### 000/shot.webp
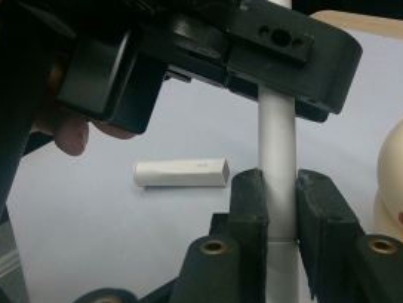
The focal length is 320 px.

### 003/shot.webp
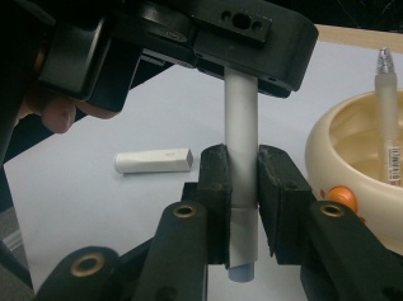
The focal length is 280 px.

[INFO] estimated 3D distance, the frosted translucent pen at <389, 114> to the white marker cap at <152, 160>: 224 mm
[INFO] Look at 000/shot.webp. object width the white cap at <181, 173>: 23 mm
